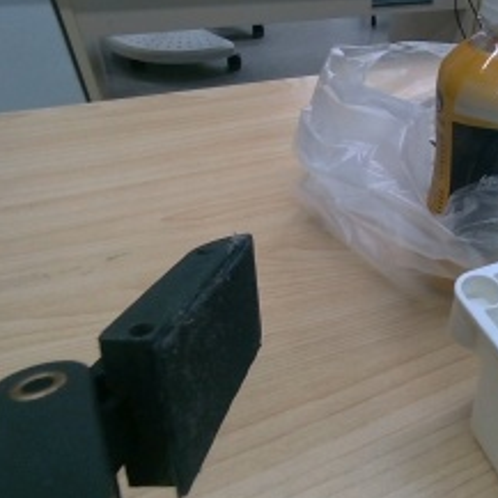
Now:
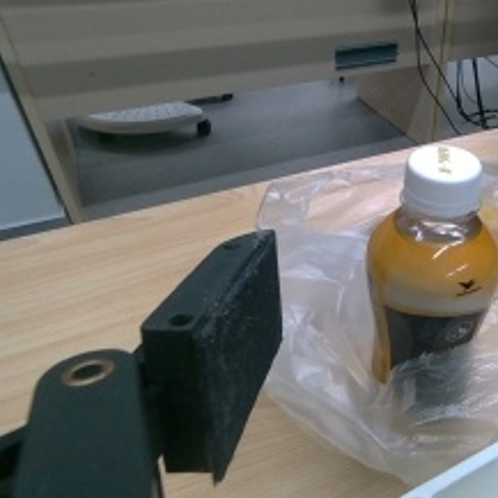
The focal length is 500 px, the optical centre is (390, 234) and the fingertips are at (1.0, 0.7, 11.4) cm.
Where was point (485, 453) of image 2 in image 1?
out of view
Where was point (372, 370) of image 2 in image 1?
[428, 205]
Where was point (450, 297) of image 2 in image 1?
out of view
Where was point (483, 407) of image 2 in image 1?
out of view
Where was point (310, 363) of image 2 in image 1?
[377, 179]
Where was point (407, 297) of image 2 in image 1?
[477, 109]
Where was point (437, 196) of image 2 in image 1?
out of view
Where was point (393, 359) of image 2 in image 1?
[452, 186]
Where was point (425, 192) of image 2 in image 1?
out of view
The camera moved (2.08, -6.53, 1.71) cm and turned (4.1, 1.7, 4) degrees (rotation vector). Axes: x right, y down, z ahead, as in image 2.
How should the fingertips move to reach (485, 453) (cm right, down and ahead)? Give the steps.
Same point in image 1: out of view, so can't triangulate
Depth by eye ≈ 18.8 cm
Right of the camera = (x - centre x) × depth / focal length = (485 - 390) × 18.8 / 500 = 3.6 cm
Down from the camera = (y - centre y) × depth / focal length = (453 - 234) × 18.8 / 500 = 8.2 cm
Offset = (right, down, depth) - fingertips = (3.6, 8.2, 18.8) - (1.0, 0.7, 11.4) = (2.6, 7.5, 7.4) cm
Between the fingers? no
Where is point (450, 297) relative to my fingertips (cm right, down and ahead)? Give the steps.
Same point in image 1: out of view, so can't triangulate
Depth by eye ≈ 19.8 cm
Right of the camera = (x - centre x) × depth / focal length = (450 - 390) × 19.8 / 500 = 2.4 cm
Down from the camera = (y - centre y) × depth / focal length = (297 - 234) × 19.8 / 500 = 2.5 cm
Offset = (right, down, depth) - fingertips = (2.4, 2.5, 19.8) - (1.0, 0.7, 11.4) = (1.4, 1.8, 8.4) cm
Between the fingers? no
